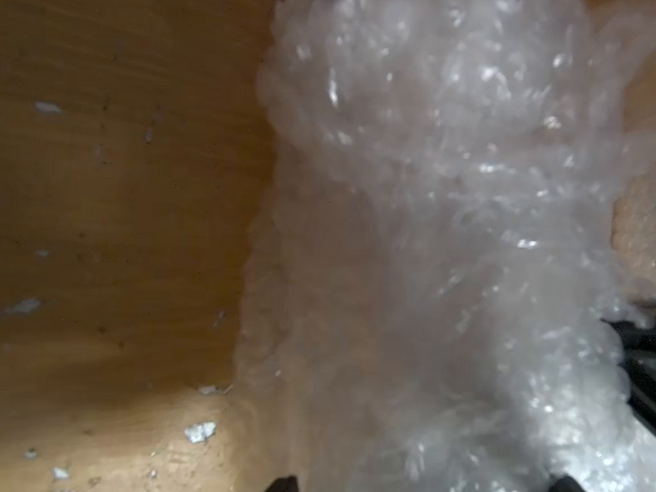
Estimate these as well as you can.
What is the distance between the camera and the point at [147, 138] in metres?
Approx. 0.120 metres.

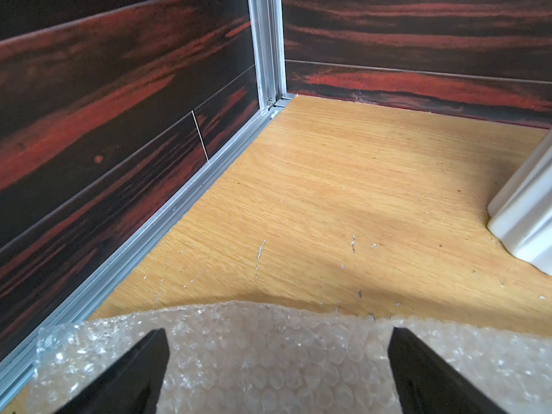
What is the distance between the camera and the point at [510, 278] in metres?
Approx. 0.184 metres.

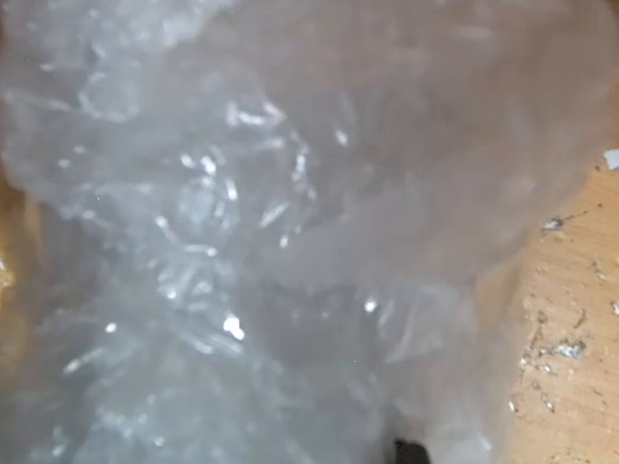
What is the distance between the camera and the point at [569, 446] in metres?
Approx. 0.165 metres.

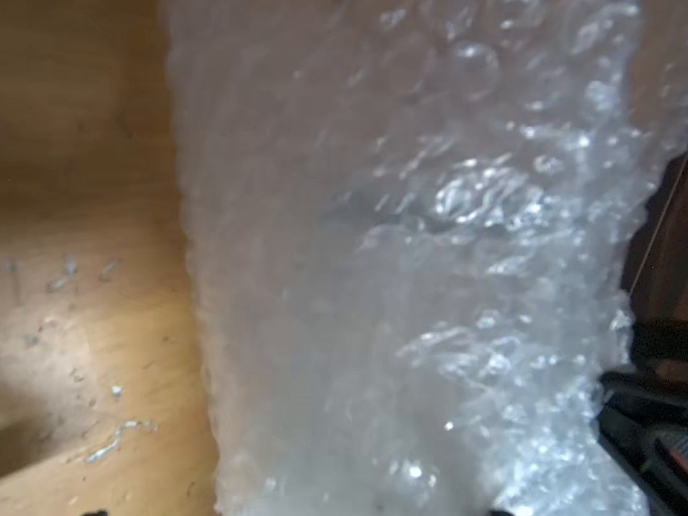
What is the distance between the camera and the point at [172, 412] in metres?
Approx. 0.121 metres.

